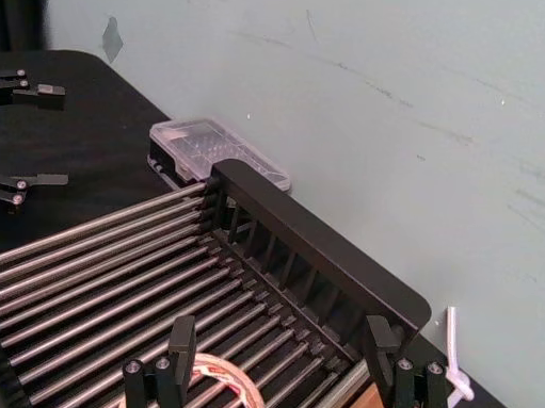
> If you measured from the camera, would the spot at 203,354 or the spot at 458,352 be closer?
spot at 203,354
> How far off is the spot at 336,349 from whoever took this picture in cm?
33.2
> Is the spot at 538,274 more distant from the camera than 10 centimetres?
yes
> How far does the camera sit from the spot at 323,126 in cm?
41.4
> Please report the distance between the lens and the spot at 259,49. [cm]
45.1
> Please tell me the depth of the spot at 530,361 as seen from the camera. [cm]
32.5
